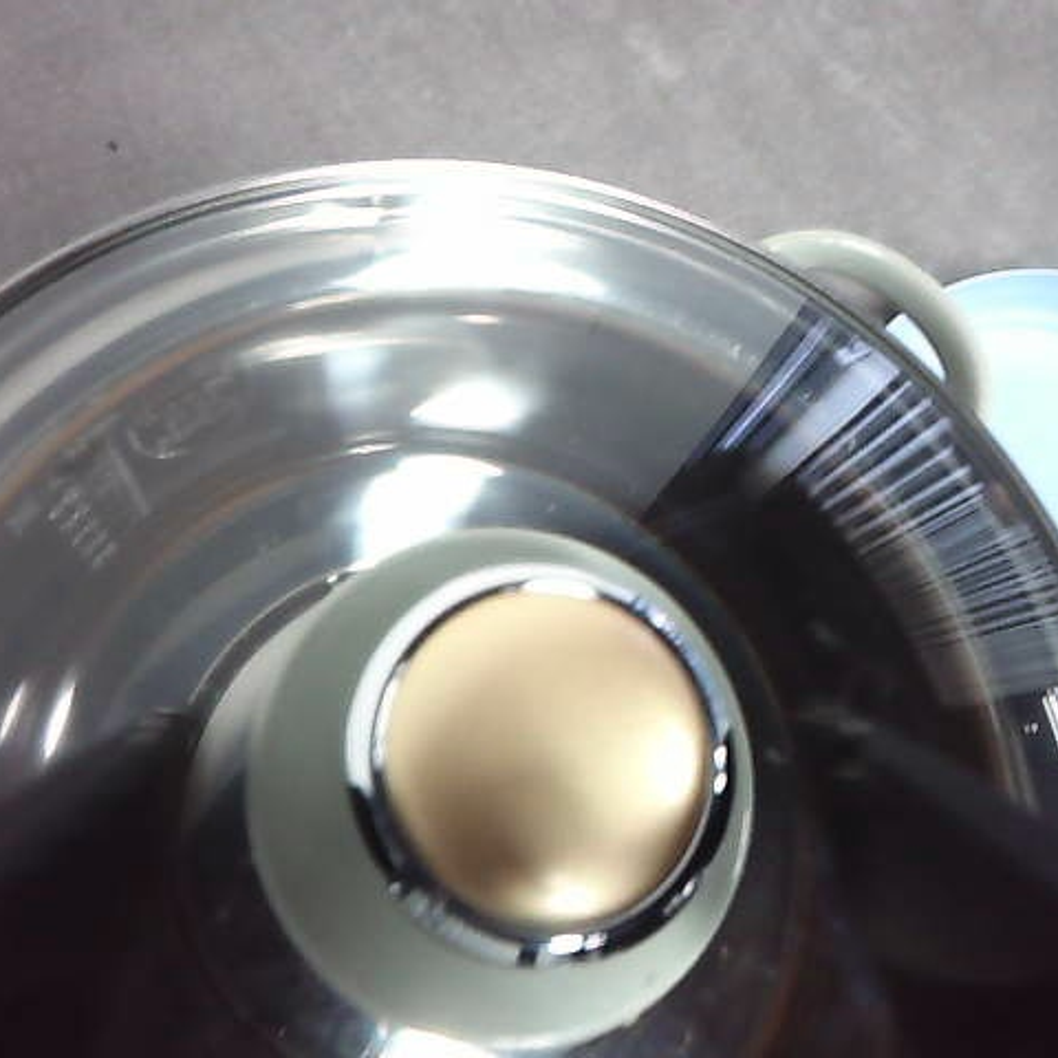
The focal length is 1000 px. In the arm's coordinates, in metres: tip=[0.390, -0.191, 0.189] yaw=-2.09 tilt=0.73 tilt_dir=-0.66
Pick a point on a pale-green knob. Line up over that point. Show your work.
Pale-green knob: pixel (536, 770)
Where the gripper would land: (496, 732)
Error right in the image ~ 0.000 m
Error up in the image ~ -0.009 m
Image right, in the arm's axes = (cos(yaw), sin(yaw)) = (cos(-2.09), sin(-2.09)) = (-0.496, -0.868)
Image up, in the arm's axes = (-sin(yaw), cos(yaw)) = (0.868, -0.496)
Move = error right * image right + error up * image up = 0.000 * (-0.496, -0.868) + (-0.009) * (0.868, -0.496) = (-0.008, 0.004) m
Target = tip + move = (0.390, -0.191) + (-0.008, 0.004) = (0.382, -0.187) m
Length of the move = sqrt((-0.008)**2 + 0.004**2) = 0.009 m
Lined up before moving (within 0.02 m)? 0.009 < 0.02, so yes
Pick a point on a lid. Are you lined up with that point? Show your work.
Lid: pixel (283, 439)
Where the gripper would land: (496, 732)
Error right in the image ~ -0.036 m
Error up in the image ~ 0.065 m
Image right, in the arm's axes = (cos(yaw), sin(yaw)) = (cos(-2.09), sin(-2.09)) = (-0.496, -0.868)
Image up, in the arm's axes = (-sin(yaw), cos(yaw)) = (0.868, -0.496)
Move = error right * image right + error up * image up = -0.036 * (-0.496, -0.868) + 0.065 * (0.868, -0.496) = (0.074, -0.001) m
Target = tip + move = (0.390, -0.191) + (0.074, -0.001) = (0.464, -0.192) m
Length of the move = sqrt(0.074**2 + (-0.001)**2) = 0.074 m
Lined up (within 0.02 m)? 0.074 >= 0.02, so no
